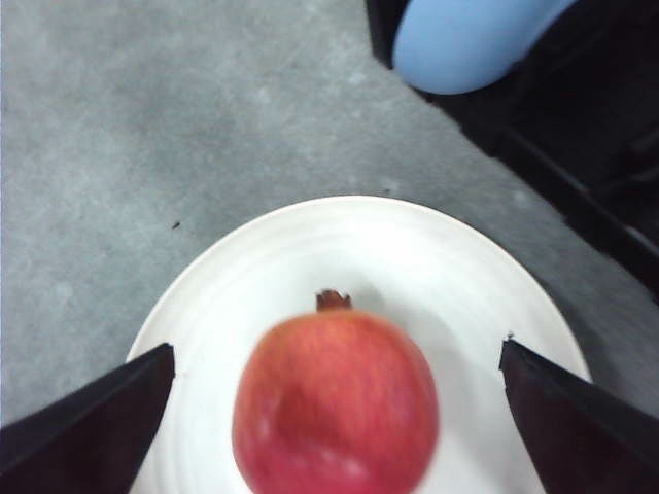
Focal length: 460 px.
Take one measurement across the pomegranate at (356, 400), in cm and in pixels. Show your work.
Actual size ≈ 6.9 cm
Edges: (236, 400), (437, 400)
Size in pixels = 437 - 236 = 201 px
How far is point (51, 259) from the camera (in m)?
0.271
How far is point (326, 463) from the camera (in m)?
0.136
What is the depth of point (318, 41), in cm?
28.7
